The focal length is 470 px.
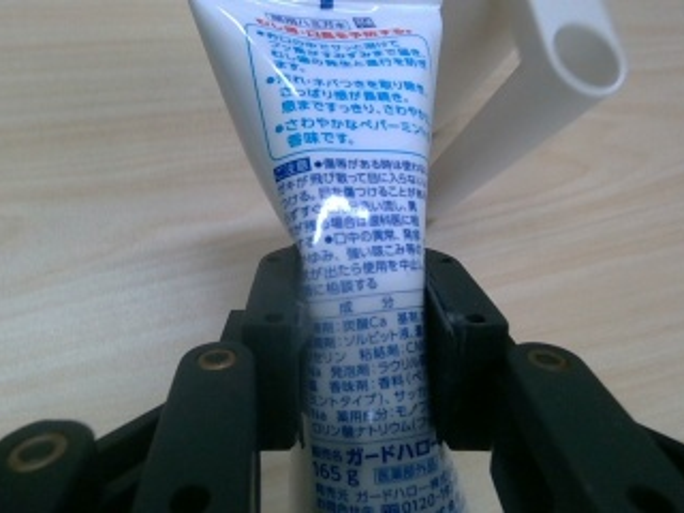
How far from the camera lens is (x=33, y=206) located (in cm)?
16.8

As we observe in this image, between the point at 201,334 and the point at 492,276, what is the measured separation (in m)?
0.128

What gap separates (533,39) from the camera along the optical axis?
0.396 ft

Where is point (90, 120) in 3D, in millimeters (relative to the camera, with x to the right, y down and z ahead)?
(-103, -56, 183)

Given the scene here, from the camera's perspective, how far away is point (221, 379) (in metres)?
0.065

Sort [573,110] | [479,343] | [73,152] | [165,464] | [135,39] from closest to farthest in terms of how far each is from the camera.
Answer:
[165,464] → [479,343] → [573,110] → [73,152] → [135,39]

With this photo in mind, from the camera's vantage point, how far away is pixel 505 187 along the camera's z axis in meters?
0.228

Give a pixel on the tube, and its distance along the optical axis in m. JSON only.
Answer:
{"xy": [355, 266], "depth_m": 0.086}

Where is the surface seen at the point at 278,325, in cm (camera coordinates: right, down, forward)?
(-1.0, 1.1, 7.4)

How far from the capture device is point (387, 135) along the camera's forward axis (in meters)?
0.092

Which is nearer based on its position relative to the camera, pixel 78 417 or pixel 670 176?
pixel 78 417

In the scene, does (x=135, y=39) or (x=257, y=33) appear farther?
(x=135, y=39)

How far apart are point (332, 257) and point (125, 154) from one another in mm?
136

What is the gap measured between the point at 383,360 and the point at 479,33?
11.9 cm

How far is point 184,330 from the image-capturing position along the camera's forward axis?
0.171m

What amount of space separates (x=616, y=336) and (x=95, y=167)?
0.786 ft

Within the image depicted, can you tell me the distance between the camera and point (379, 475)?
0.082 meters

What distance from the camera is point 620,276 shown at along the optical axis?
0.231 m
